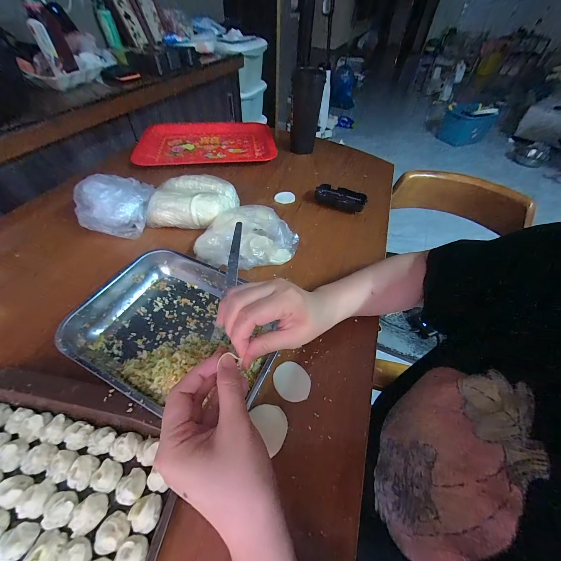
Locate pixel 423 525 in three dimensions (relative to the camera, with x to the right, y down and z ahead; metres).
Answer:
(0.119, 0.204, 0.205)

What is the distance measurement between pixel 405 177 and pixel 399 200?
0.08 meters

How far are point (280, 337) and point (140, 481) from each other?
0.19 metres

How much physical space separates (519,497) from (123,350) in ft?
1.32

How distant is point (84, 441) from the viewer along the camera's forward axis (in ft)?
0.83

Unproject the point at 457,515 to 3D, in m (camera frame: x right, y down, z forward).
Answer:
(0.136, 0.181, 0.190)

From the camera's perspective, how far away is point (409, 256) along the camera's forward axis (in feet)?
1.24

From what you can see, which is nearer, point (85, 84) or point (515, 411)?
point (515, 411)

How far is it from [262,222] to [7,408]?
0.39 meters

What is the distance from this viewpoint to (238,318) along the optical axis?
225mm

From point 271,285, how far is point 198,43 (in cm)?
143.5

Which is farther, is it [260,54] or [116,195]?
[260,54]

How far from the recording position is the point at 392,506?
0.841 feet

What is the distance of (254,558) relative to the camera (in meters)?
0.15

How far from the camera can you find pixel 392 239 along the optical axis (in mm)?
1853

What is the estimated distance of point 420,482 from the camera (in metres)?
0.23

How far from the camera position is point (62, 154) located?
2.088ft

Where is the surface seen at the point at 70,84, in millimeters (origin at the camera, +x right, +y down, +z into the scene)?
(-607, -565, 712)

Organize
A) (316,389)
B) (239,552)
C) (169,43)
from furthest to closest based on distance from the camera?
(169,43) → (316,389) → (239,552)

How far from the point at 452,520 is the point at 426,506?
0.02 meters

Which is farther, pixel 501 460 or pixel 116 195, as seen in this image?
pixel 116 195

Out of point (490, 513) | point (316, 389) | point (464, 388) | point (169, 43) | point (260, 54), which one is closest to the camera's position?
point (490, 513)

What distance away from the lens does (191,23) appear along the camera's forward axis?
3.715 ft
